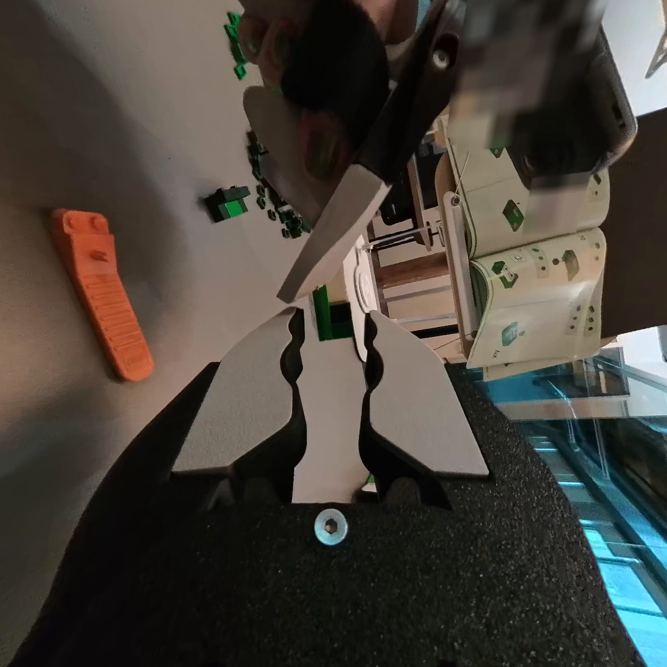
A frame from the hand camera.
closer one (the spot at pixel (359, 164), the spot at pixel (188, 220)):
the spot at pixel (359, 164)
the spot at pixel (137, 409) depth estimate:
12.9cm
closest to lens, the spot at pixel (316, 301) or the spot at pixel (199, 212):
the spot at pixel (316, 301)
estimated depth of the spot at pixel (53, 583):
9.5cm
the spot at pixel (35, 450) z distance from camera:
9.7cm
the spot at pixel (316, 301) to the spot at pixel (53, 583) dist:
13.6cm
